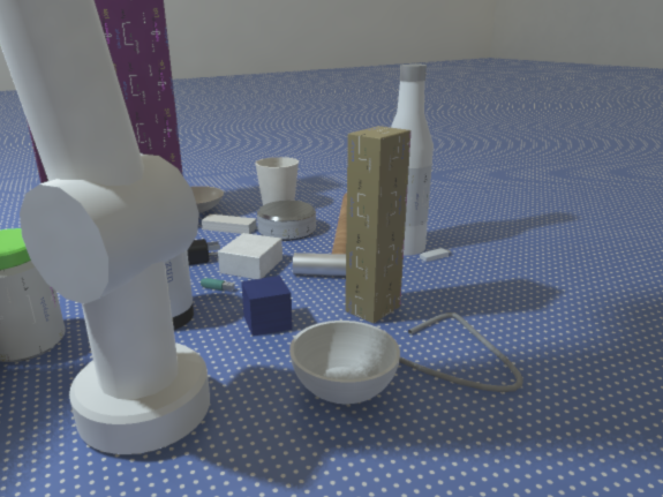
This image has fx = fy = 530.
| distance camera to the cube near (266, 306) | 51.3 centimeters. |
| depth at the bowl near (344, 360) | 47.2 centimeters. |
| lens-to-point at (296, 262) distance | 63.4 centimeters. |
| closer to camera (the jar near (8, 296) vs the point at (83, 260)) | The point at (83, 260). |
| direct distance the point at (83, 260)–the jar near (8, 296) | 18.7 centimeters. |
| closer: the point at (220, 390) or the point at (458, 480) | The point at (458, 480). |
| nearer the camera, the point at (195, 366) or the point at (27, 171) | The point at (195, 366). |
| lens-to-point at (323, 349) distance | 47.1 centimeters. |
